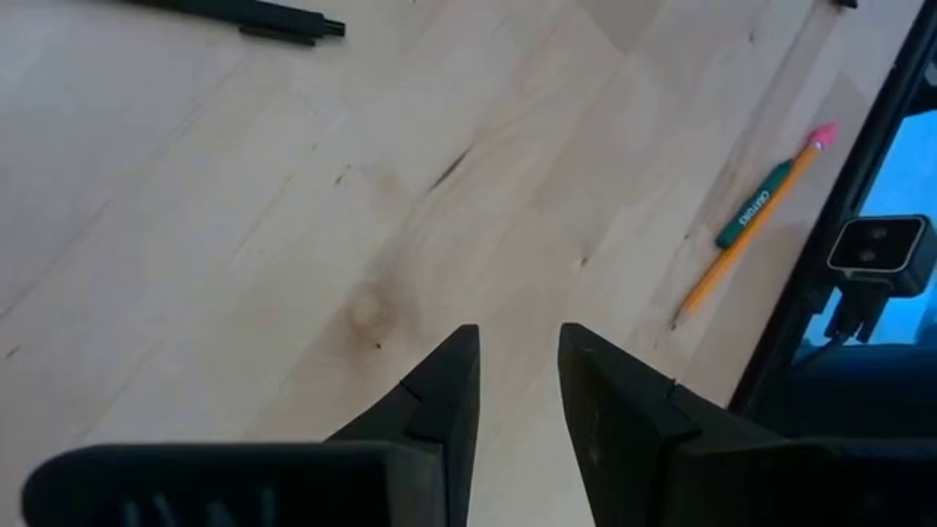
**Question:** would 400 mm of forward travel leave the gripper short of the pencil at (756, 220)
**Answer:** no

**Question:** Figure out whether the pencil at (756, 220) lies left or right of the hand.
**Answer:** right

